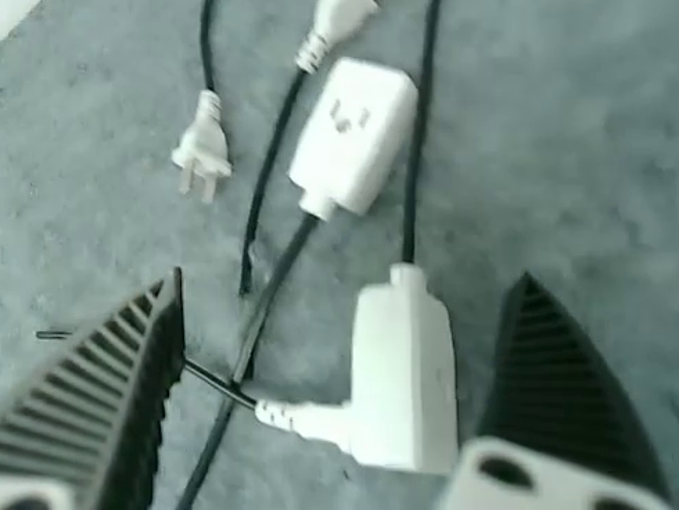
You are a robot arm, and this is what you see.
Question: Give me the range from the camera to the loose plug at (201,143).
Options: 26.3cm | 40.2cm
Answer: 26.3cm

Question: How wide does the socket at (352,136) measure?
Options: 3.4cm | 4.9cm | 10.3cm | 7.1cm
Answer: 3.4cm

Question: Determine the distance from the loose plug at (201,143) to the socket at (352,136).
Options: 4.4cm | 7.2cm
Answer: 7.2cm

